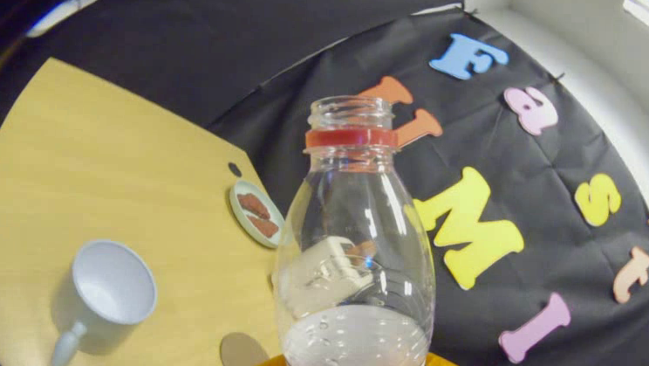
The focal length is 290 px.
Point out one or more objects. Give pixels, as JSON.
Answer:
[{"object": "light wooden table", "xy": [86, 155]}, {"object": "white wall", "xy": [575, 33]}]

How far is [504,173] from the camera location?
2.735ft

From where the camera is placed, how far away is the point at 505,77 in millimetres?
985

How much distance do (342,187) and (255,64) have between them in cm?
115.1

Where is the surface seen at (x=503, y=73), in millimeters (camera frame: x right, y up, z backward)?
(737, 607, -994)

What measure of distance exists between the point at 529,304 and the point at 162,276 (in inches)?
38.36

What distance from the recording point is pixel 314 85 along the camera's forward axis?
1.085m

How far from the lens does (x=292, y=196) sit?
3.029ft

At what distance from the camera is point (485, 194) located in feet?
2.678

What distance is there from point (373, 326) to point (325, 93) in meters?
1.092

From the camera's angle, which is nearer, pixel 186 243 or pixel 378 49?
pixel 186 243

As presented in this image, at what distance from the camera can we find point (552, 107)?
90.0 centimetres

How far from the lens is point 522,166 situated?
0.831 meters

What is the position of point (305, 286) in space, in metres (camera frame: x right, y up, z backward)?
(-0.006, -0.037, -0.084)

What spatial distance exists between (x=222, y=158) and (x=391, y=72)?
2.470 feet

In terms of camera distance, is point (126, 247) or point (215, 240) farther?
point (215, 240)

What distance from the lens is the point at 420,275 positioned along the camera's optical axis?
0.281ft

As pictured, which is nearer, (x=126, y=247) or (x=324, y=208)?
(x=324, y=208)
